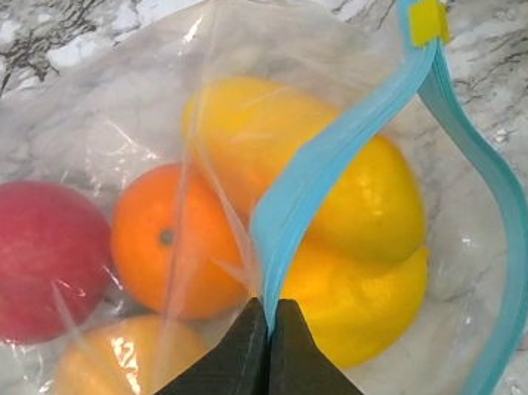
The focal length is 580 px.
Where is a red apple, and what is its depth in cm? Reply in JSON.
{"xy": [24, 256], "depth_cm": 26.1}
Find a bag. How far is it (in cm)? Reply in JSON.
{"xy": [80, 256], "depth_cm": 27.0}
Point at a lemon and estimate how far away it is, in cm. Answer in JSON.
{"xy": [360, 305], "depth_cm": 23.8}
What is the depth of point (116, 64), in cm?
33.5
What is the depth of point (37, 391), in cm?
32.4
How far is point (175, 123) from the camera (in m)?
0.325
